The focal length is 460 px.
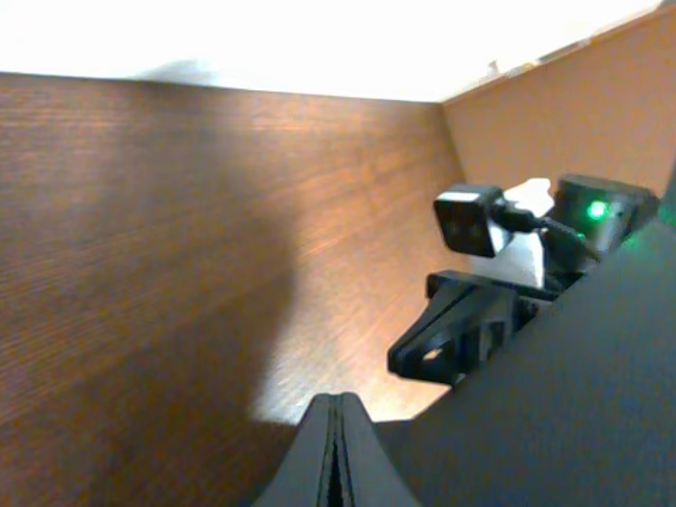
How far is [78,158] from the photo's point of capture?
235mm

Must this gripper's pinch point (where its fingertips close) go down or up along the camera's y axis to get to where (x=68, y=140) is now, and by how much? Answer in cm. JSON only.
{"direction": "up", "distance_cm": 9.2}

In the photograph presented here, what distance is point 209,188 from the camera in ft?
1.016

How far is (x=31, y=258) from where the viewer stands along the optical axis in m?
0.204

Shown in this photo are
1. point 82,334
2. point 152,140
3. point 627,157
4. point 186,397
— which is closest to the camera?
point 82,334

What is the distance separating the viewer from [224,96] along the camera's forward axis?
0.347 metres

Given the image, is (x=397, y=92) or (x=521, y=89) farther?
(x=521, y=89)

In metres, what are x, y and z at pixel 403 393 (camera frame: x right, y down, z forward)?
(0.067, 0.143, 0.467)

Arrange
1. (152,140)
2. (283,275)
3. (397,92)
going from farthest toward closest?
(397,92) → (283,275) → (152,140)

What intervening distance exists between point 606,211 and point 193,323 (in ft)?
0.896

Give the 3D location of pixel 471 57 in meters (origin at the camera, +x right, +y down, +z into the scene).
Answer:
(0.179, -0.264, 0.611)

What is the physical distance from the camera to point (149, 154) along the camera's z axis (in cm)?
27.5

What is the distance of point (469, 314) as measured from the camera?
271mm

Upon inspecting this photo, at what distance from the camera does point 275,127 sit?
0.393 m

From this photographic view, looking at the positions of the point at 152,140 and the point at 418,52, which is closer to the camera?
the point at 152,140

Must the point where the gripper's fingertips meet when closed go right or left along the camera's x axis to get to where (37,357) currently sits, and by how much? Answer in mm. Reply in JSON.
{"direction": "left", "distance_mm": 130}

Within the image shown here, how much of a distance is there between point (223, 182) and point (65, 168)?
10.9 cm

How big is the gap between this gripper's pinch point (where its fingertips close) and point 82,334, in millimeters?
170

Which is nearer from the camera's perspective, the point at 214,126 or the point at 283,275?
the point at 214,126

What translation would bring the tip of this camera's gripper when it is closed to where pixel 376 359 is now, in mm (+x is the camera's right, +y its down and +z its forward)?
(38, 68, 343)

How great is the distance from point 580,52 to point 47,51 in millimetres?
850

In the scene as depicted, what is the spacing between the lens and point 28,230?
0.675 ft

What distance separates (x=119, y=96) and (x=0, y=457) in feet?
0.632

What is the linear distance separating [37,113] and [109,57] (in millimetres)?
50

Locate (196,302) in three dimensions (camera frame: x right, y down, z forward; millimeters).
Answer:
(-85, 29, 277)

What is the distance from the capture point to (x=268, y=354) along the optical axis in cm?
31.7

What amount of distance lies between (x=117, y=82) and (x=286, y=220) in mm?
156
